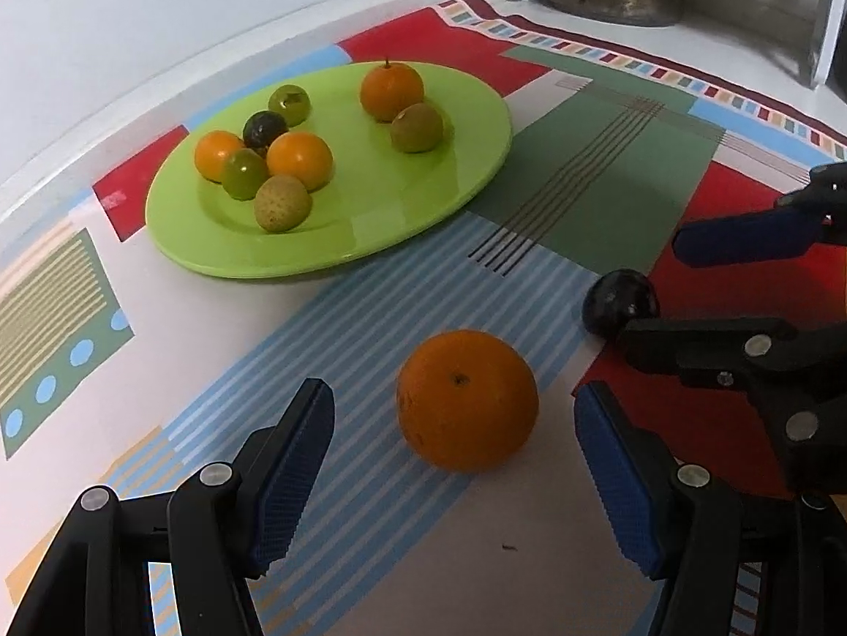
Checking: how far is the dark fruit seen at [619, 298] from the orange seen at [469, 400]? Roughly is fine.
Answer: They're about 0.07 m apart.
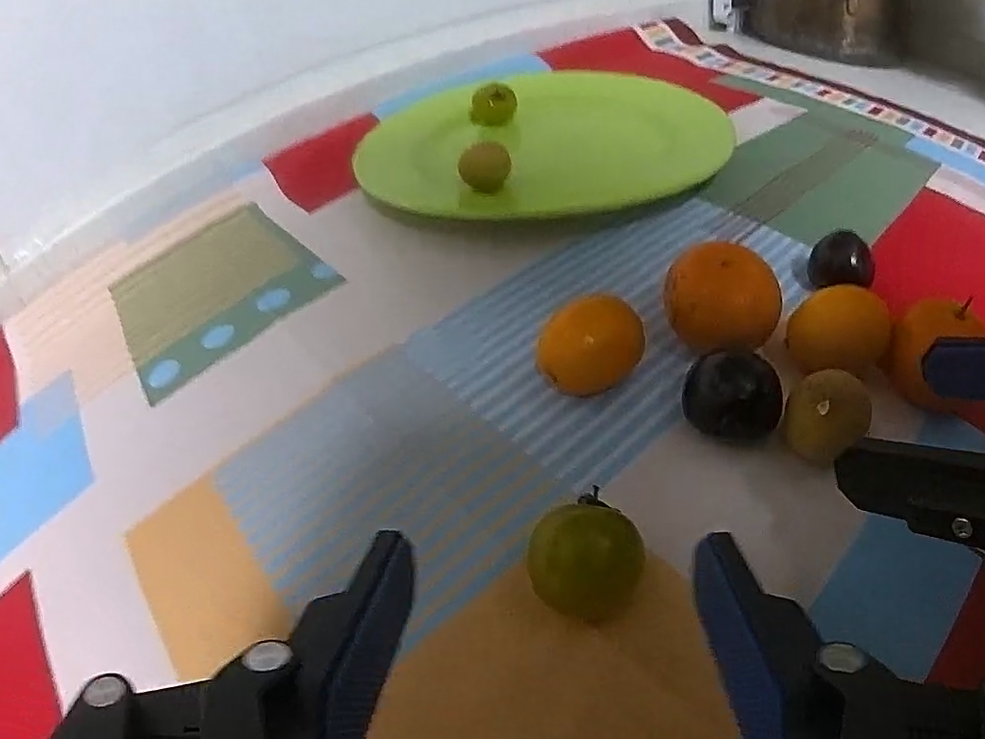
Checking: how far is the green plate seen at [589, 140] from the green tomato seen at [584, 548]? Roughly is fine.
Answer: They're about 0.28 m apart.
